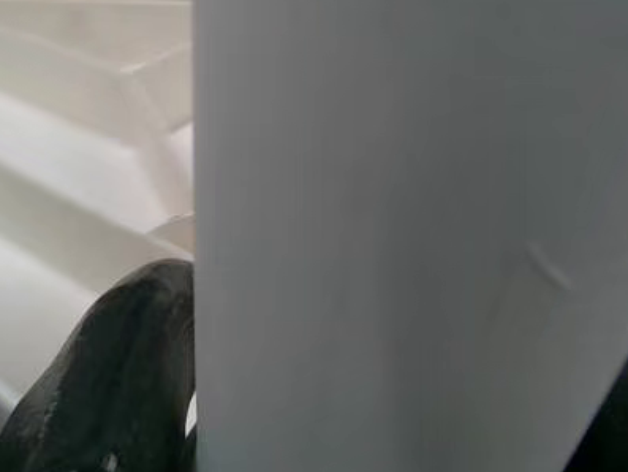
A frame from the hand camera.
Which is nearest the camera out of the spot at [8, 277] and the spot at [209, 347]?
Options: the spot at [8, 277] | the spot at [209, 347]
the spot at [209, 347]
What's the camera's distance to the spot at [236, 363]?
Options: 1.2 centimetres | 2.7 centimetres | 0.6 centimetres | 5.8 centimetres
5.8 centimetres
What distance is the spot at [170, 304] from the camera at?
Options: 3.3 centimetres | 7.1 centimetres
7.1 centimetres
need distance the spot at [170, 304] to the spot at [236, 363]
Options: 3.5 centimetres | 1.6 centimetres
1.6 centimetres
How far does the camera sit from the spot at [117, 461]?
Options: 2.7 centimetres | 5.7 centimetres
5.7 centimetres
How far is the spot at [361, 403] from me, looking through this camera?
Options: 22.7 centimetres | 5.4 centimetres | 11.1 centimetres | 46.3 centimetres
5.4 centimetres
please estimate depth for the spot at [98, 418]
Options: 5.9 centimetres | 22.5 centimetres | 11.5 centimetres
5.9 centimetres
